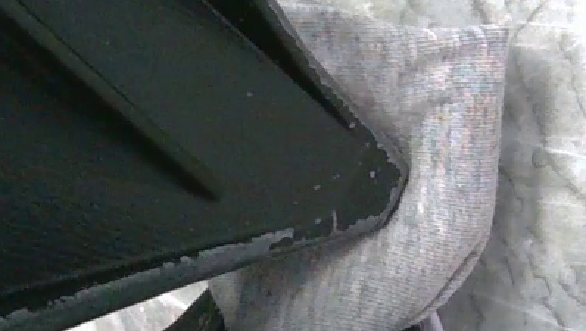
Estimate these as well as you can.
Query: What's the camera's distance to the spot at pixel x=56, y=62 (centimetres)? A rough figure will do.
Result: 7 cm
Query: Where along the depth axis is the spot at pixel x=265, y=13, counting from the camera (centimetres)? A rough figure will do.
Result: 8 cm
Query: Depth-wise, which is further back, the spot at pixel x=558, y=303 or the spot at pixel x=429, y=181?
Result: the spot at pixel x=558, y=303
